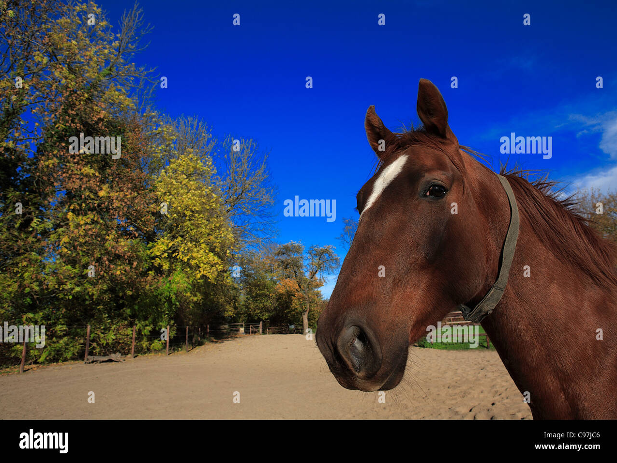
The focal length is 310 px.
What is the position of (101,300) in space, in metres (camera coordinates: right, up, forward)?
(-10.86, -3.65, 16.53)

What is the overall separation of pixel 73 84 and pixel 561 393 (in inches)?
727

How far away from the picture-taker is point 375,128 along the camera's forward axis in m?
2.04

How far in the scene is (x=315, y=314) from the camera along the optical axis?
128ft

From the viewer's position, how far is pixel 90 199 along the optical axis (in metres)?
14.8

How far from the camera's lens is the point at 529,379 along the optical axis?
1523 mm

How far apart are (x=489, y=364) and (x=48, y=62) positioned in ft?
74.0

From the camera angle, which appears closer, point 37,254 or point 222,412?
point 222,412

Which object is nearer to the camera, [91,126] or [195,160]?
[91,126]

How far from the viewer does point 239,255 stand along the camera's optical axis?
23052mm

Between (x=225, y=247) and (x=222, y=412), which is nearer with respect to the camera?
(x=222, y=412)

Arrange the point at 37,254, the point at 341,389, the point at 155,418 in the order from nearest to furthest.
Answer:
1. the point at 155,418
2. the point at 341,389
3. the point at 37,254

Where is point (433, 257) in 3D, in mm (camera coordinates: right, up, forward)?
(589, -122, 1476)

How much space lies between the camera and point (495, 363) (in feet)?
40.8

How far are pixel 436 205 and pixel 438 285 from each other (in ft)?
1.25

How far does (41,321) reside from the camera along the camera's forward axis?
47.0 ft

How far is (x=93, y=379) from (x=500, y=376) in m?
14.3

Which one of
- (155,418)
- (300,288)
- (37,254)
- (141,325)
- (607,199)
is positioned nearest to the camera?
(155,418)

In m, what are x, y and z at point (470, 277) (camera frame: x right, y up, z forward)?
(0.77, -0.22, 1.49)

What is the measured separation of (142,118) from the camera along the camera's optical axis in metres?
18.3

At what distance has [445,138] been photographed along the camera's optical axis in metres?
1.72

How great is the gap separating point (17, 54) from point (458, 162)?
64.1ft

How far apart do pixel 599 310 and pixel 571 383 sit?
1.32ft
